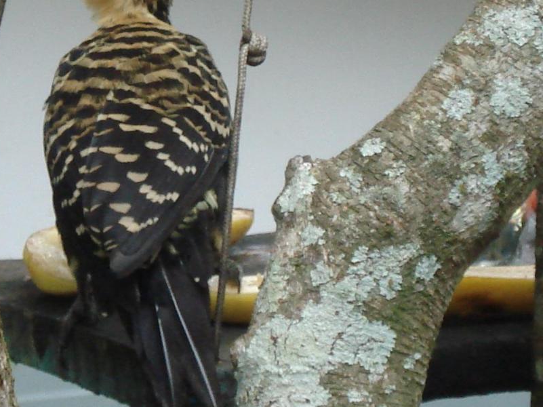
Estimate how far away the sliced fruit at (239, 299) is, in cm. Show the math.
Edge pixels: (208, 283), (261, 283)
Real size ≈ 2.2 cm
Apparent size = 261 - 208 = 53 px
Focal length ≈ 6890 px
Distance from the camera = focal length * real size / apparent size = 6890 * 2.2 / 53 = 286.0 cm
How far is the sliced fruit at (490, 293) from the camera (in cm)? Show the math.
Edge pixels: (453, 293), (534, 292)
Real size ≈ 3.4 cm
Apparent size = sqrt((534 - 453)^2 + (293 - 292)^2) = 81 px
Distance from the camera = focal length * real size / apparent size = 6890 * 3.4 / 81 = 289.2 cm
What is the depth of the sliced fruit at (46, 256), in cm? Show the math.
Edge pixels: (36, 231), (59, 295)
Real size ≈ 2.9 cm
Apparent size = sqrt((59 - 36)^2 + (295 - 231)^2) = 68 px
Distance from the camera = focal length * real size / apparent size = 6890 * 2.9 / 68 = 293.8 cm
